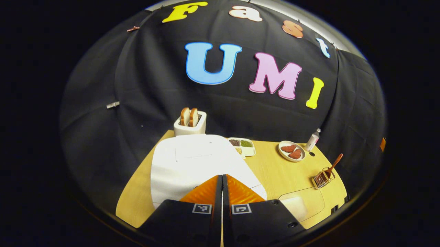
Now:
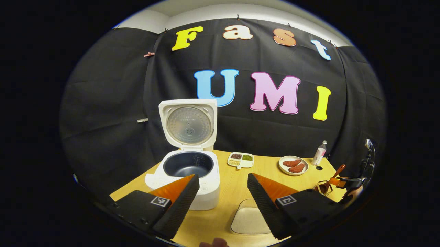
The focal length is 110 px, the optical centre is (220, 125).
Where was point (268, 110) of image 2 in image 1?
[268, 92]
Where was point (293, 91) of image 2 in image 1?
[293, 77]
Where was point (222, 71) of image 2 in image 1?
[222, 46]
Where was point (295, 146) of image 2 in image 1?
[286, 130]
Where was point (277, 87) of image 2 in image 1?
[279, 71]
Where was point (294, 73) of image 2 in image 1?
[297, 62]
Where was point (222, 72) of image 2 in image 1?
[221, 47]
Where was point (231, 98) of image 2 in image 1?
[229, 76]
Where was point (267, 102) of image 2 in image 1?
[267, 84]
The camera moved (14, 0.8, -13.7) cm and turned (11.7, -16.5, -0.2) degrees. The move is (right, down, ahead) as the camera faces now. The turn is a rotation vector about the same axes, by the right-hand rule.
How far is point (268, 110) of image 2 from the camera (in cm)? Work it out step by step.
Match in image 1: (268, 92)
Lens distortion: too large to triangulate
Estimated depth ≈ 66.8 cm
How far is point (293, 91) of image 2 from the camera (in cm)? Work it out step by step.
Match in image 1: (293, 77)
Lens distortion: too large to triangulate
Estimated depth ≈ 58.1 cm
